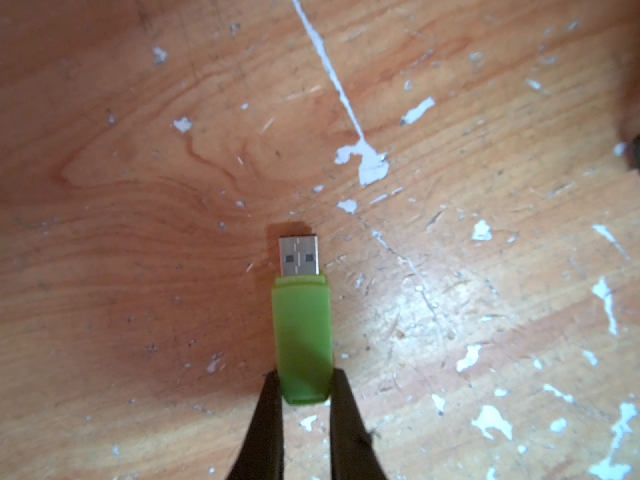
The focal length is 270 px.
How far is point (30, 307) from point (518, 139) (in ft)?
0.527

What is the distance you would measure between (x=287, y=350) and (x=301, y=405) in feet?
0.065

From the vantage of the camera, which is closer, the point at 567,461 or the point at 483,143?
the point at 483,143

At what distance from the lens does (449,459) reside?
11.0 centimetres

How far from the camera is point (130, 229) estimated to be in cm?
8.0

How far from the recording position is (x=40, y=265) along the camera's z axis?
8.0 centimetres

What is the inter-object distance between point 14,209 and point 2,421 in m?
0.071

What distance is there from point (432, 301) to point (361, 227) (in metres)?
0.036

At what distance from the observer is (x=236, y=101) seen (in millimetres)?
74

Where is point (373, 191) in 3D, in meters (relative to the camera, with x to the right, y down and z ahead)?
(0.016, -0.014, 0.084)

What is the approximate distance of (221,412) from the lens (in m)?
0.097

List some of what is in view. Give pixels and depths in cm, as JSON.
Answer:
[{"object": "green usb drive", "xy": [302, 332], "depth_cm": 8.7}]

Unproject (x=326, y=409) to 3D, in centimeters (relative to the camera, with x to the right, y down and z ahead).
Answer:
(0.2, 5.8, 10.1)

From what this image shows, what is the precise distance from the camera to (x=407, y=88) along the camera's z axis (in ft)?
0.255

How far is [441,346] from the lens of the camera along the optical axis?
99 millimetres

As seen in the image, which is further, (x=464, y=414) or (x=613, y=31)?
(x=464, y=414)

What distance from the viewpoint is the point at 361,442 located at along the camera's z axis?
67 millimetres
